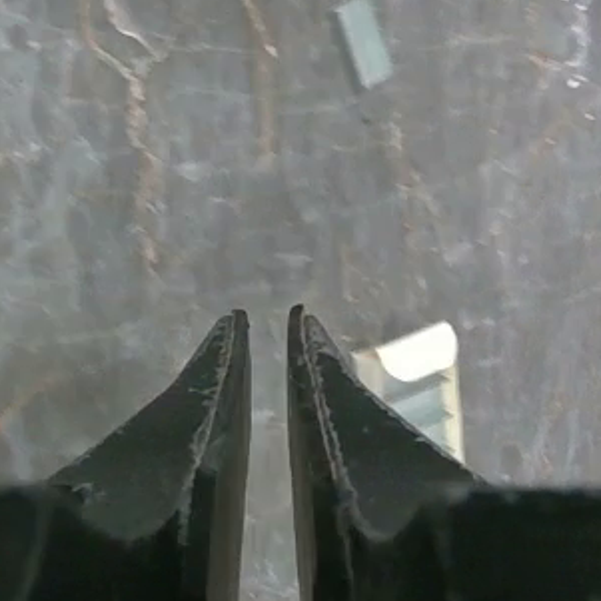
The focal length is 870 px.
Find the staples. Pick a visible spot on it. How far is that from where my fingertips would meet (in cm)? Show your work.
Where the fingertips would meet: pixel (268, 331), depth ≈ 15.0 cm
Staples: pixel (364, 42), depth ≈ 25.5 cm
Ahead = object depth - fingertip depth = 25.5 - 15.0 = 10.5 cm
Right of the fingertips ≈ 2.7 cm
Down from the fingertips ≈ -7.3 cm
Straight-line distance = √(ahead² + right² + down²) = √(10.5² + 2.7² + (-7.3)²) = 13.1 cm
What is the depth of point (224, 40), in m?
0.23
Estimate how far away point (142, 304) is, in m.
0.23
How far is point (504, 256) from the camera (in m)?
0.30
